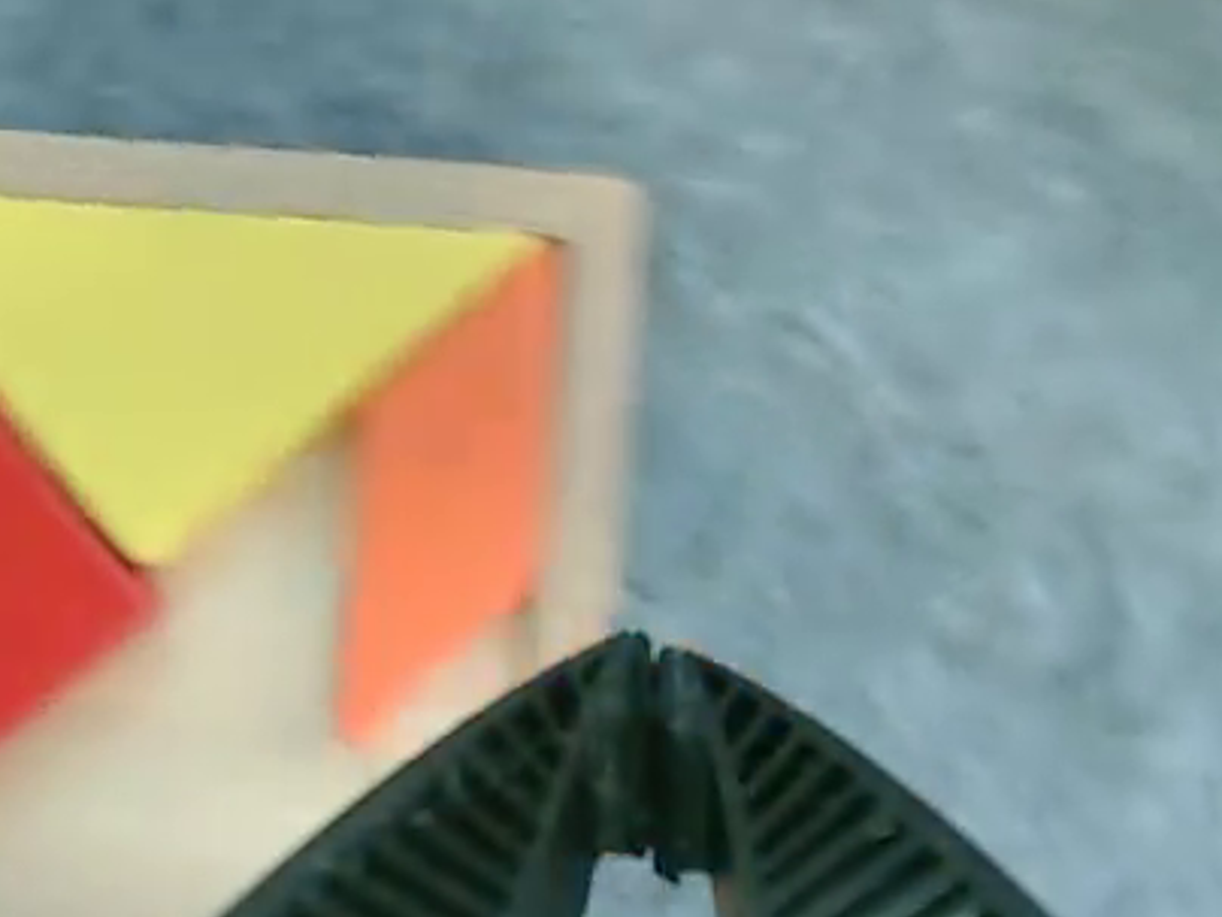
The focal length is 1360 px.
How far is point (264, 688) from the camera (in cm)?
18.6
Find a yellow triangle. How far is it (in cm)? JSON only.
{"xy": [164, 352], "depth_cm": 18.4}
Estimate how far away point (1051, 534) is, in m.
0.198
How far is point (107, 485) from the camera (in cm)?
18.0
